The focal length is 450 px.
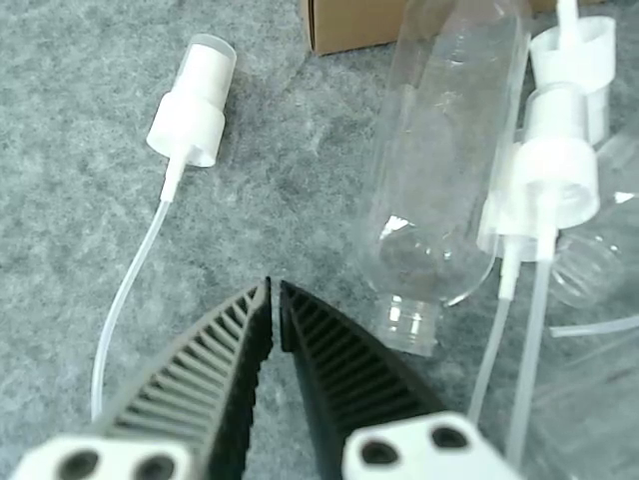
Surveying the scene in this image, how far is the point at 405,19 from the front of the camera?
15.5cm

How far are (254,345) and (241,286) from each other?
0.126 ft

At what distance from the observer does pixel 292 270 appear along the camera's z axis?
0.483 ft

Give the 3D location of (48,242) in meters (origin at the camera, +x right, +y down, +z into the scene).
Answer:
(-0.092, 0.000, 0.153)

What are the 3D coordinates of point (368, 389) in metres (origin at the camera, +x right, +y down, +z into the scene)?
(0.010, 0.030, 0.092)

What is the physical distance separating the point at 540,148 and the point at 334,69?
8.2 centimetres

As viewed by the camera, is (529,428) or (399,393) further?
(529,428)

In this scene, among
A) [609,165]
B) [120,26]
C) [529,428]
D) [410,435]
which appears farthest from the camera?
[120,26]

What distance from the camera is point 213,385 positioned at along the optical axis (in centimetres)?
9.3

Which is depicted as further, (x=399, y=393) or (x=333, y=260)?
(x=333, y=260)

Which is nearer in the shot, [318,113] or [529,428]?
[529,428]

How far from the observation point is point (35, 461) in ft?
0.230

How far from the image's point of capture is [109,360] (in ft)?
0.463

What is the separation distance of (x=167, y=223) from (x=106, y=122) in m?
0.048

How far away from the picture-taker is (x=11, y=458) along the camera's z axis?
0.134 m

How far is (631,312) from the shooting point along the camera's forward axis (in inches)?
5.49

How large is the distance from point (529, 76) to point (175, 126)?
122mm

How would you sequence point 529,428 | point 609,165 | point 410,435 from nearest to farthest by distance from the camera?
point 410,435, point 529,428, point 609,165

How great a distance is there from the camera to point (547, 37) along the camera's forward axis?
0.138m

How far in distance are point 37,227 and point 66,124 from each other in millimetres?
40

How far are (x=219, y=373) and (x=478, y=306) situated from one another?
8.5cm

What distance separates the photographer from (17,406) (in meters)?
0.138

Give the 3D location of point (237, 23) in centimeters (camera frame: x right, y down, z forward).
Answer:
(-3.2, -8.6, 17.7)
